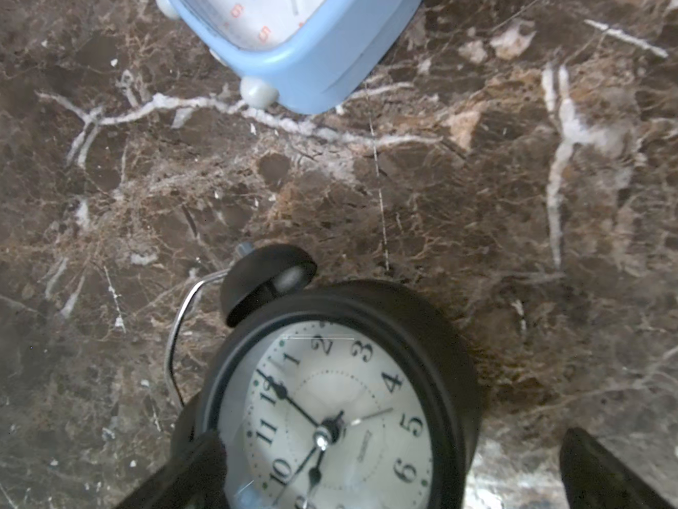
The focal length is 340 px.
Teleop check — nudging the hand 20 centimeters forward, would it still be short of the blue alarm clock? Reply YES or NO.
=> NO.
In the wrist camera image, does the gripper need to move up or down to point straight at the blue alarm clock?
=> Up.
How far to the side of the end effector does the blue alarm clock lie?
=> 3 centimeters left.
